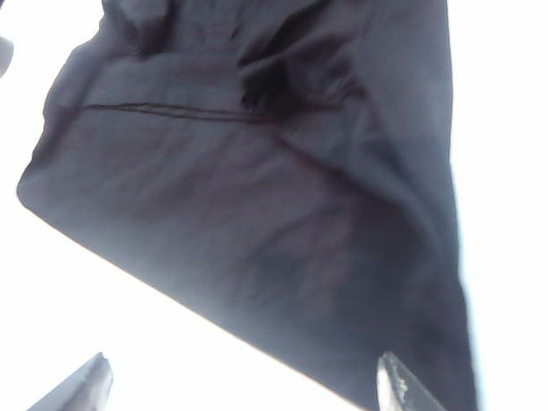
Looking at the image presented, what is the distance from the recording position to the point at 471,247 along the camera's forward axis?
0.189 m

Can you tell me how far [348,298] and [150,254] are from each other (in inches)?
6.99

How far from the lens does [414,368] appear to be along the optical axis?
191mm

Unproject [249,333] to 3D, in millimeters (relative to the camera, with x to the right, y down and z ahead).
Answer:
(-15, 79, 253)

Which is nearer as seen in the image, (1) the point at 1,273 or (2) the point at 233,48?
(2) the point at 233,48

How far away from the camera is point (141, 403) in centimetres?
30.1

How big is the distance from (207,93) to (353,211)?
165 millimetres

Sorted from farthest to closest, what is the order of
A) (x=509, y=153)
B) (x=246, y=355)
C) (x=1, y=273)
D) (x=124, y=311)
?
(x=1, y=273) > (x=124, y=311) > (x=246, y=355) > (x=509, y=153)

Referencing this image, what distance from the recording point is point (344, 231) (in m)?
0.228

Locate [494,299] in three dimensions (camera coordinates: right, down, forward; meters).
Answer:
(0.097, 0.041, 0.178)

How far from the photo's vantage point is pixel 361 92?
0.239 meters

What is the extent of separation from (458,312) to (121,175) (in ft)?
0.994

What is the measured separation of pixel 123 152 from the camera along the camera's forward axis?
0.381 meters

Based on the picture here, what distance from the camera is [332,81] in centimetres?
25.2

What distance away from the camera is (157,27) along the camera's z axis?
0.383 m

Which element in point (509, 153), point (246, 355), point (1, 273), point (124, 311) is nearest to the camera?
point (509, 153)

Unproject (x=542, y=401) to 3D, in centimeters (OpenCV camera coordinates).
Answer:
(10.7, 7.8, 15.9)

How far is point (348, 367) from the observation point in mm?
211

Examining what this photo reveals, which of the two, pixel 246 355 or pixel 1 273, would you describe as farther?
pixel 1 273

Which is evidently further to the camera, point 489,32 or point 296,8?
point 296,8

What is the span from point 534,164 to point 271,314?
0.159 metres

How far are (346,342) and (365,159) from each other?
9.9cm
